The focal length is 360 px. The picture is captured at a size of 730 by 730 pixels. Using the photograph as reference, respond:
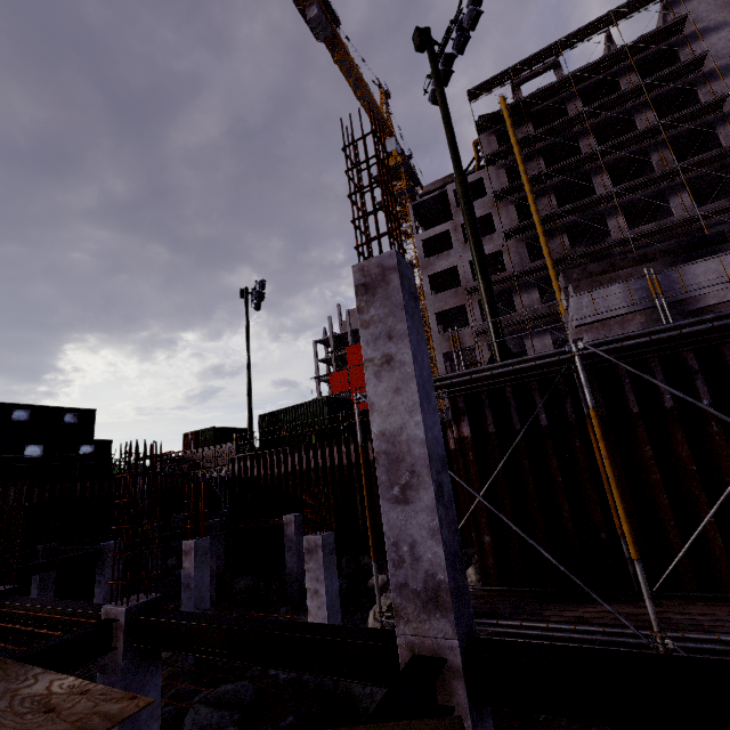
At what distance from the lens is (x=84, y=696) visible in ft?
10.7

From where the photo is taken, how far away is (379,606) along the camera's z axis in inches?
252

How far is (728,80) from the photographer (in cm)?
2692

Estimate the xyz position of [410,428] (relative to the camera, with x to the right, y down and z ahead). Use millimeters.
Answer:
(471, 662, 3818)

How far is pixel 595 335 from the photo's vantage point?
32.7 ft

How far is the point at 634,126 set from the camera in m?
31.1

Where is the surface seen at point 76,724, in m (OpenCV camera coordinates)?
(-2.25, 2.82, 2.86)

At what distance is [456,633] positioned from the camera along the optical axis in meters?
3.25

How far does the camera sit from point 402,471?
3771mm

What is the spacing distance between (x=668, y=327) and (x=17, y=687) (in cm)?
895

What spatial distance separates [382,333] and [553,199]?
34.4 metres

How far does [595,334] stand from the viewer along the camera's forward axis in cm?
997

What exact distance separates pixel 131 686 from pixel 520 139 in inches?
1571

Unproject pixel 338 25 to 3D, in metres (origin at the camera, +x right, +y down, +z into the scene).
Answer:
(-3.07, -38.87, 41.81)

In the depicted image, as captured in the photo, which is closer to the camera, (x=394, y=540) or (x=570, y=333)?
(x=394, y=540)

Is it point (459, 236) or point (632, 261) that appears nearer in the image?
point (632, 261)

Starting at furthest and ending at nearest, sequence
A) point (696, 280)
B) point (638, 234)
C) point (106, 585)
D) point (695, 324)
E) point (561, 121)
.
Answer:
point (561, 121)
point (638, 234)
point (106, 585)
point (696, 280)
point (695, 324)

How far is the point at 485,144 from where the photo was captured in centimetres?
3534

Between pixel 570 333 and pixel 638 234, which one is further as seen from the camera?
pixel 638 234

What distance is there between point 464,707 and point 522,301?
3159cm

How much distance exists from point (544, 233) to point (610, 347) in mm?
27604

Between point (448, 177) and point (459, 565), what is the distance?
50116 millimetres

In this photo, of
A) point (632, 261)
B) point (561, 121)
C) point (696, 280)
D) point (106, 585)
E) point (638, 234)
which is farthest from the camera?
point (561, 121)
